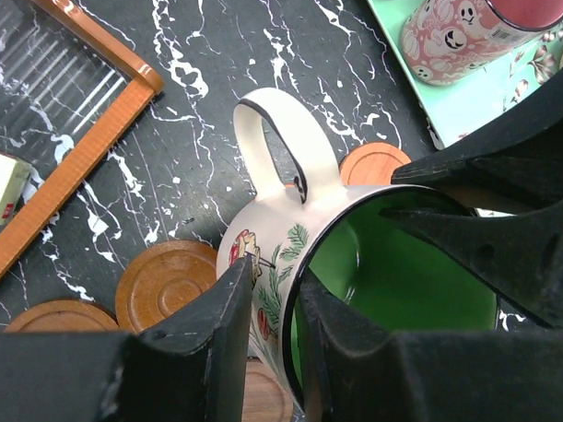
1. Camera distance of the surface at (x=497, y=186)?
[1] 11.2 inches
[2] 4.7 inches
[3] 7.2 inches
2
2. Camera distance of the surface at (x=482, y=388)?
[1] 0.6 inches
[2] 1.2 inches
2
3. Camera distance of the surface at (x=271, y=141)?
[1] 9.1 inches
[2] 13.9 inches
2
4. Camera distance of the surface at (x=5, y=299)?
[1] 11.9 inches
[2] 6.0 inches
1
